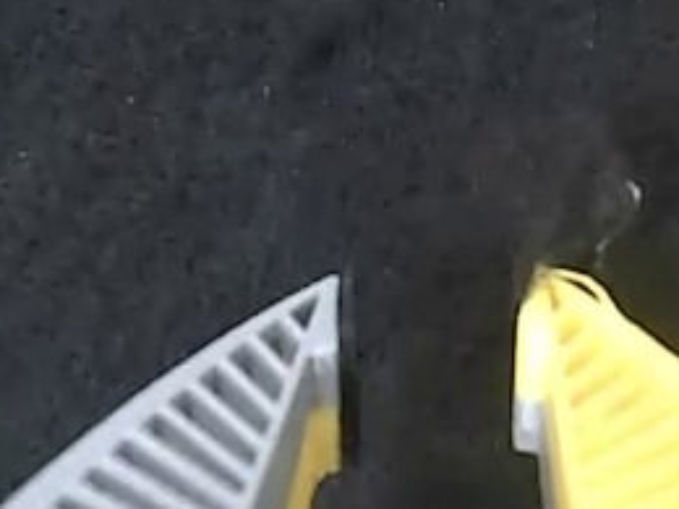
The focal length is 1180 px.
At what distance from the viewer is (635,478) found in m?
0.101

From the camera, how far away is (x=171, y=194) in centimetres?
15.6

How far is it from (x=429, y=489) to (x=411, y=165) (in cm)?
4.1

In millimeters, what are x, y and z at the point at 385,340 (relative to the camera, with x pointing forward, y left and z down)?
(155, -6, 11)

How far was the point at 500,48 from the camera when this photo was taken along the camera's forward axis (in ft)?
0.520

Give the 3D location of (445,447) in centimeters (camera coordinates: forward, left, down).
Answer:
(15.3, -1.3, 2.4)

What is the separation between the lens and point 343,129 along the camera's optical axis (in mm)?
157

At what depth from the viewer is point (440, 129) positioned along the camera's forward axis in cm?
15.7

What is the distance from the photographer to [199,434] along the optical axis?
0.107 metres

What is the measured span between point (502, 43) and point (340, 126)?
25 millimetres

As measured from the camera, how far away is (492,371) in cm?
15.4

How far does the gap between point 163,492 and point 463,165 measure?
0.071 metres

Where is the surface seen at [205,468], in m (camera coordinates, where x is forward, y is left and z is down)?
(0.103, 0.011, 0.018)

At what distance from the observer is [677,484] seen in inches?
3.94

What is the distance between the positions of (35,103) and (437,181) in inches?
2.11

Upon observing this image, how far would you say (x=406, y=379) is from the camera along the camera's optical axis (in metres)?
0.154
